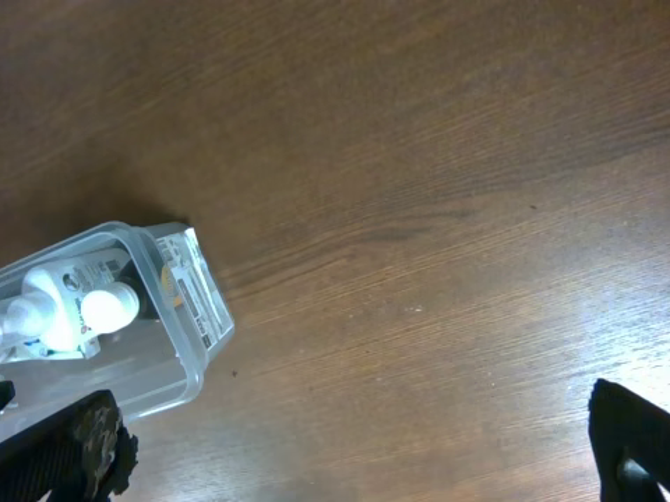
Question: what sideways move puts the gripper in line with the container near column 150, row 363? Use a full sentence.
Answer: Seen from the wrist camera, the container near column 150, row 363 is offset from the fingertips by 17.8cm to the left.

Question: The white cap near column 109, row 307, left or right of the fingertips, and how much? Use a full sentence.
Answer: The arm's lateral step to align the jaws with the white cap near column 109, row 307 is 14.5cm to the left.

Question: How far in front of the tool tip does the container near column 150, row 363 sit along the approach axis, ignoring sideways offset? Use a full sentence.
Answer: For the fingertips to be even with the container near column 150, row 363, the arm must advance 27.0cm.

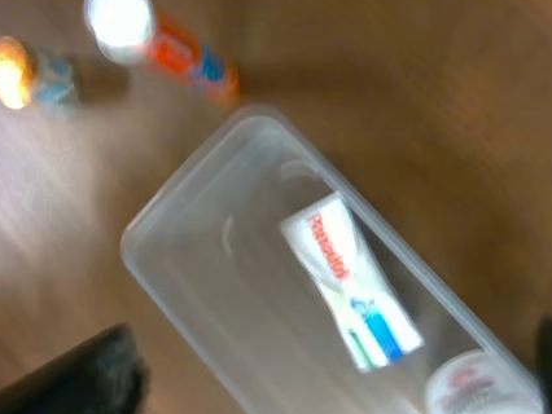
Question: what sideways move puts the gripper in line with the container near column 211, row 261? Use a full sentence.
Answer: Seen from the wrist camera, the container near column 211, row 261 is offset from the fingertips by 9.2cm to the left.

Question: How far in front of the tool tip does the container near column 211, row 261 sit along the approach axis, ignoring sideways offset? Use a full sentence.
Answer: For the fingertips to be even with the container near column 211, row 261, the arm must advance 22.6cm.

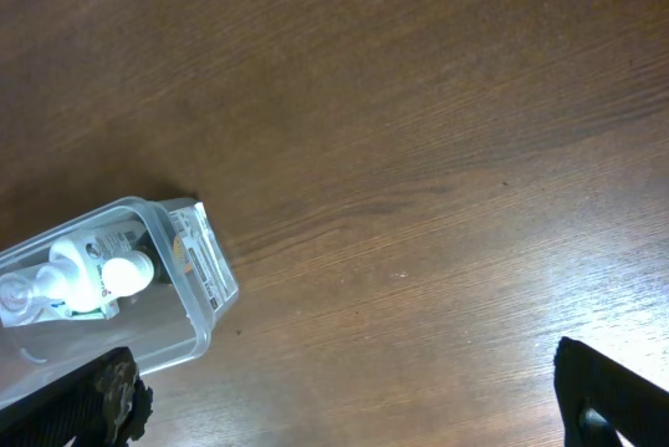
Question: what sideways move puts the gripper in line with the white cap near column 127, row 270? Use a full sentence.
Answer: Seen from the wrist camera, the white cap near column 127, row 270 is offset from the fingertips by 14.5cm to the left.

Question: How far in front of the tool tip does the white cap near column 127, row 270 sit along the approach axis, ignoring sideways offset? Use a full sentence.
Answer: For the fingertips to be even with the white cap near column 127, row 270, the arm must advance 17.2cm.

